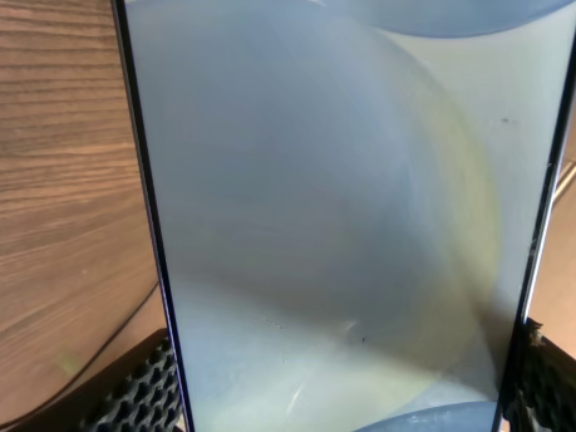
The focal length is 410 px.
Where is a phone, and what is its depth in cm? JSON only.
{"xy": [353, 104], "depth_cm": 6.9}
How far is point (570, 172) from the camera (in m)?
0.791
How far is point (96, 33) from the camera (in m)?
0.263
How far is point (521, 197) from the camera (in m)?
0.074
